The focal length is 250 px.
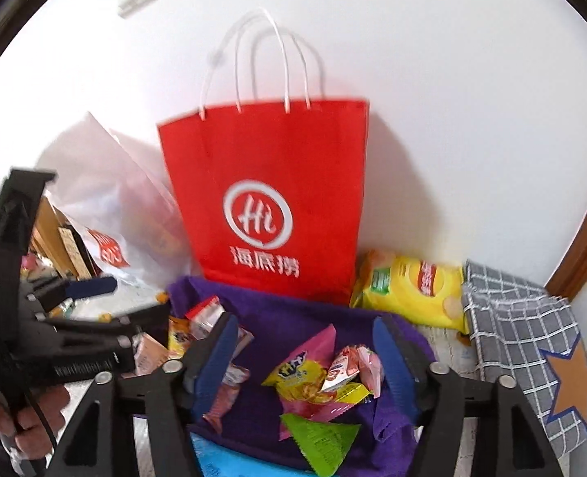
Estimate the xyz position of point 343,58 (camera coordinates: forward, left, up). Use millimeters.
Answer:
(235, -55, 212)

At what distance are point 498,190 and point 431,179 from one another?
4.43 inches

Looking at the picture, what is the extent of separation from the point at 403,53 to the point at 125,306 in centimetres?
56.0

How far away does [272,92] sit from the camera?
281 mm

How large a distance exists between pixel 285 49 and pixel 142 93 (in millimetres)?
245

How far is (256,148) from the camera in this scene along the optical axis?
0.747ft

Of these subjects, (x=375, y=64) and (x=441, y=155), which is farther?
(x=441, y=155)

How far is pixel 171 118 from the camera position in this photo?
329 millimetres

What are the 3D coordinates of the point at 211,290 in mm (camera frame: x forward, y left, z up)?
(360, 125, -78)

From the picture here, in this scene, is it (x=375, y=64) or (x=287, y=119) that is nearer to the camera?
(x=287, y=119)

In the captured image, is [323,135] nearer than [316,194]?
Yes

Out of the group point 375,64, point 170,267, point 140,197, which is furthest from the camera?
point 170,267

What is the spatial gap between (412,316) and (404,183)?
0.595 ft

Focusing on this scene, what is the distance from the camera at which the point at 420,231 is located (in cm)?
35.0

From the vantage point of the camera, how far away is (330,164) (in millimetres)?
215

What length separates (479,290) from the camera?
11.73 inches

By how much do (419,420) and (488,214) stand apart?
1.197ft

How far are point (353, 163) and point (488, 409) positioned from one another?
199mm

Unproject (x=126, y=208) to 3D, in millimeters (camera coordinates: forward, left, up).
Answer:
(295, 235, 45)

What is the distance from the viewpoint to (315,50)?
9.29 inches

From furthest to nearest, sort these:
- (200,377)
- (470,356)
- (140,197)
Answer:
(140,197), (470,356), (200,377)

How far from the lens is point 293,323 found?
32.8cm

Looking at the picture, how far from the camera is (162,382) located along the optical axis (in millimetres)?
65
